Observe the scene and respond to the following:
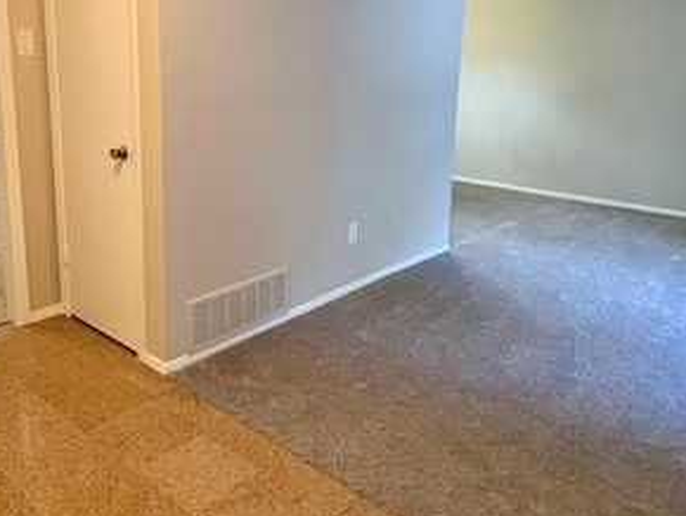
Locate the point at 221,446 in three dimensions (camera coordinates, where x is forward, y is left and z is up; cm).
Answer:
(219, 45, -65)

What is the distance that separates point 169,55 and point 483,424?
6.15 ft

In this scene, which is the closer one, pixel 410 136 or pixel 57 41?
pixel 57 41

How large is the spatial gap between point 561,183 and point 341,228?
3.78 meters

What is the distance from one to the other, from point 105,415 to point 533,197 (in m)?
5.12

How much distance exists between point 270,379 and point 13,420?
1.02 metres

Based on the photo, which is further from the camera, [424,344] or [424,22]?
[424,22]

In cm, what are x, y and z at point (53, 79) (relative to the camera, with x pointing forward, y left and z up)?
(270, 142, 87)

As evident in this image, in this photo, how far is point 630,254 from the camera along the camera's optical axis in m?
4.70

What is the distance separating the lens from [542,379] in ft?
9.30

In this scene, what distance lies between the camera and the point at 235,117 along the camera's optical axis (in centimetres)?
261

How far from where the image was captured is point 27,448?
208 cm

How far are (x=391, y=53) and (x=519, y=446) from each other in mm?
2217

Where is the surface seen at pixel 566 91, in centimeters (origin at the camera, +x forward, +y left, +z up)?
(618, -218, 171)

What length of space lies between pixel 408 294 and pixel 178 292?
4.98 ft

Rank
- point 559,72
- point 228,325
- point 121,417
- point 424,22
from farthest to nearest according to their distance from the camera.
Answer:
point 559,72
point 424,22
point 228,325
point 121,417

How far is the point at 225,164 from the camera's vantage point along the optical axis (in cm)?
263

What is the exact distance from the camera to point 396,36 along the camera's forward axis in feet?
11.5

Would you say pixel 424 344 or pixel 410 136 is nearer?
pixel 424 344

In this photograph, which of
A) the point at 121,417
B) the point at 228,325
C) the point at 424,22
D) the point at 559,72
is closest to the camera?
the point at 121,417

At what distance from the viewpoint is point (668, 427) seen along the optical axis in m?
2.56

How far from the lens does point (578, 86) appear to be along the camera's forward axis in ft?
20.1

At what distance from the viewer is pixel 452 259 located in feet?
14.3
